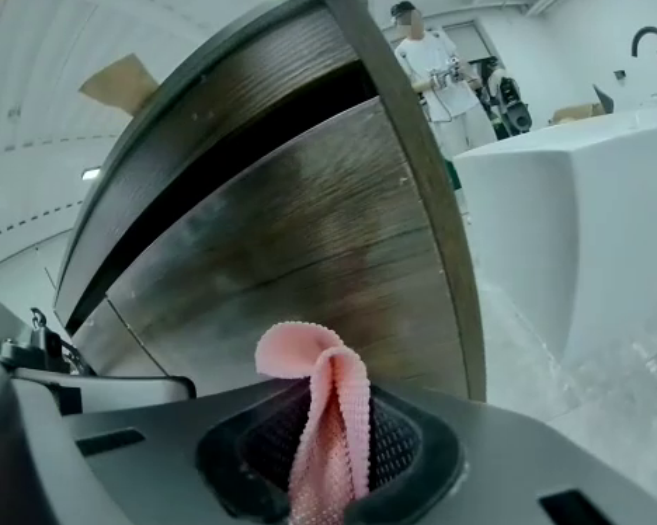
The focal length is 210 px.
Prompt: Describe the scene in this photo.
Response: A gripper in the foreground holds a textured pink cloth in front of a wooden-looking cabinet or drawer front, which looks bent by the wide lens. To the right is a large white counter with a dark tap behind it. A person in a white top and dark cap stands in the background of the bright white room.

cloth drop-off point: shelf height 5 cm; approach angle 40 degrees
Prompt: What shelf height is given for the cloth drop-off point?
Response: 5 cm

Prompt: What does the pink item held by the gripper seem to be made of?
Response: It seems to be made of soft, textured fabric.

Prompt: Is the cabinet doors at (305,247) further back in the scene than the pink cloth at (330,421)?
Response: yes

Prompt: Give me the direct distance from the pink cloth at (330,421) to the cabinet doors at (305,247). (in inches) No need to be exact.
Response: 4 inches

